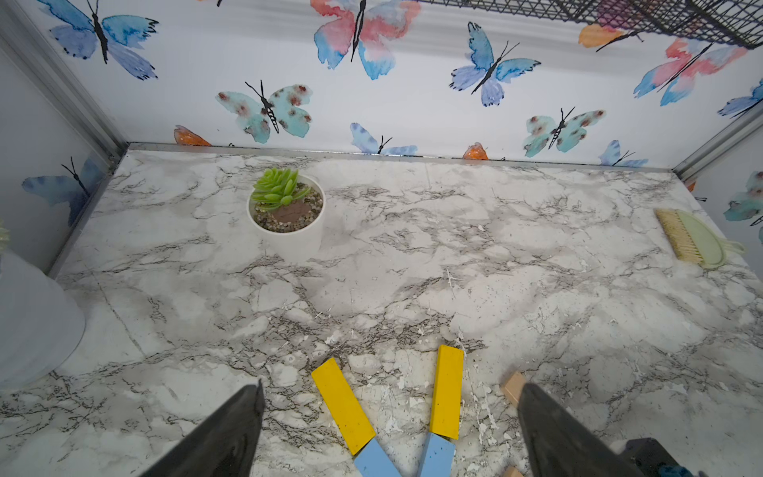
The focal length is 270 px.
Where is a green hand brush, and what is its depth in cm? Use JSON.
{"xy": [700, 247], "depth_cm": 48.7}
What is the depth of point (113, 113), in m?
0.430
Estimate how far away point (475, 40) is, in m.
0.396
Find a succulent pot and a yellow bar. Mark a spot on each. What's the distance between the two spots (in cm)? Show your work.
Succulent pot: pixel (298, 244), depth ≈ 33.6 cm
Yellow bar: pixel (345, 410), depth ≈ 29.2 cm
Gap across the image ≈ 18.2 cm
Depth gap = 33.6 - 29.2 = 4.4 cm
Straight-line distance = sqrt(gap across the image^2 + depth gap^2) = sqrt(18.2^2 + 4.4^2) = 18.7 cm
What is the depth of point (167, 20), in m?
0.348
